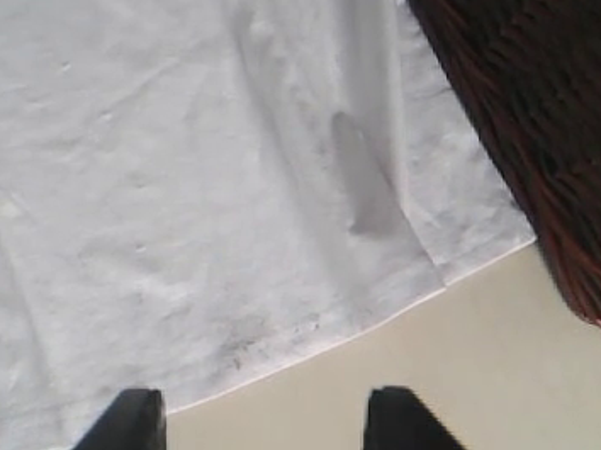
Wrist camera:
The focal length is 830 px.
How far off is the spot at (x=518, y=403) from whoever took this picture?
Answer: 457 mm
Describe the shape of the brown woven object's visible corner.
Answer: The visible corner of the brown woven object is rounded.
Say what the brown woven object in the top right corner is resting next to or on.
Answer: The white cloth
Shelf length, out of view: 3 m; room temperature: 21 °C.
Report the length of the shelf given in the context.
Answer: The shelf is 3 m long.
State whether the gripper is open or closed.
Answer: Open
